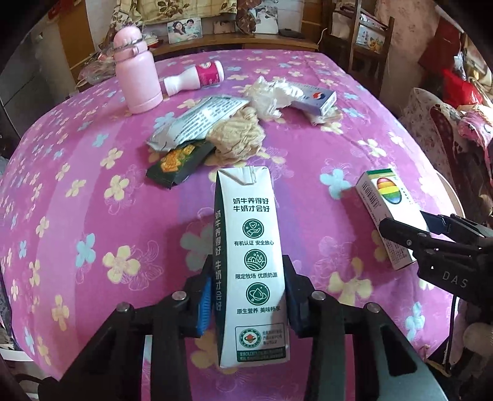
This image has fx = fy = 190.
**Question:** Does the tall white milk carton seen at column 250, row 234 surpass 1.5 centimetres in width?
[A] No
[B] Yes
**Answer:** B

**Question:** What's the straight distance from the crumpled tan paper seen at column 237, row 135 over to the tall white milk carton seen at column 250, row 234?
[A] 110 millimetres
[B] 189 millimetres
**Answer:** A

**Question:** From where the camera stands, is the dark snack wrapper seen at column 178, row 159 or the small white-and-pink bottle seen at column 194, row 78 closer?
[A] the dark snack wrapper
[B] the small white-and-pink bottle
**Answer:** A

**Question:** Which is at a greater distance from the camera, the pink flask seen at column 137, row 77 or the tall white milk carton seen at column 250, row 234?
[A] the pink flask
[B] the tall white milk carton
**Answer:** A

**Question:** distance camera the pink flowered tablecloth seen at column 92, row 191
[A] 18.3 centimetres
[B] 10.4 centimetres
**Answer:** A

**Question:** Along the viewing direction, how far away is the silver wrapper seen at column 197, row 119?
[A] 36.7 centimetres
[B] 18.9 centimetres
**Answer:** B

